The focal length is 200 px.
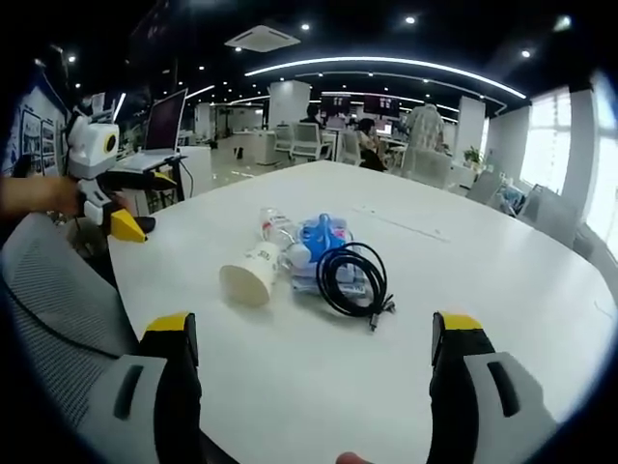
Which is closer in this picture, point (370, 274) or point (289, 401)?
point (289, 401)

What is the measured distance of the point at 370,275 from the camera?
0.949 ft

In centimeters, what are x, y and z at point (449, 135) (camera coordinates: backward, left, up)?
(-439.5, -387.9, 263.9)

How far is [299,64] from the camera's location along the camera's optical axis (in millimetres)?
3850

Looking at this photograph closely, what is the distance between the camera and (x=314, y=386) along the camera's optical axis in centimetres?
16.8

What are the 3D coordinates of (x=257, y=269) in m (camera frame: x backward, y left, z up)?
(-0.249, 0.071, -0.052)

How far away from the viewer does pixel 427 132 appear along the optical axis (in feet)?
6.85

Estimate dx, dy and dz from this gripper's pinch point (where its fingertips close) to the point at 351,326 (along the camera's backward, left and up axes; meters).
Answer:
(-0.116, -0.039, -0.073)

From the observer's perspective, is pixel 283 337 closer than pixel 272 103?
Yes

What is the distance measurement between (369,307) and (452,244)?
0.35 meters

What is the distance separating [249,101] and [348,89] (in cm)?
305.8

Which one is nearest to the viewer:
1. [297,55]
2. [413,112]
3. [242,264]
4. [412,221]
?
[242,264]

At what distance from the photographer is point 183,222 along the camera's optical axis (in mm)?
446

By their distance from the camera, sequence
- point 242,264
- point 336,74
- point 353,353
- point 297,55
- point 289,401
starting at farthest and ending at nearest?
point 336,74
point 297,55
point 242,264
point 353,353
point 289,401

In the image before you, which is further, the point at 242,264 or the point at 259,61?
the point at 259,61

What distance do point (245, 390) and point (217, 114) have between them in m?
6.63

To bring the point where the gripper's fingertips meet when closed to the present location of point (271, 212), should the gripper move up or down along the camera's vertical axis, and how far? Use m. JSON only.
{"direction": "up", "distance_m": 0.088}

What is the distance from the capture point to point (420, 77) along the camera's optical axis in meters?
3.49

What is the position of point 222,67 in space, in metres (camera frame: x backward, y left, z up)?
(-3.837, 2.471, 4.410)

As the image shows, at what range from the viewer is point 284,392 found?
15.9 centimetres

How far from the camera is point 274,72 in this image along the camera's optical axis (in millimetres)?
4601

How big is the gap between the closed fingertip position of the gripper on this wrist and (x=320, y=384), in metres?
0.12

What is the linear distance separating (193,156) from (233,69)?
4.49 m

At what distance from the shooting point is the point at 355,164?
252.3 cm

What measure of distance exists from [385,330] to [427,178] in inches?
101.22

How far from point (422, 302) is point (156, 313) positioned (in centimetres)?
41.0

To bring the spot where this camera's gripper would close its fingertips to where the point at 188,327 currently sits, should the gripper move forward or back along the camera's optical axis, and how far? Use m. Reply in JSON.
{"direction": "back", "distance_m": 0.052}
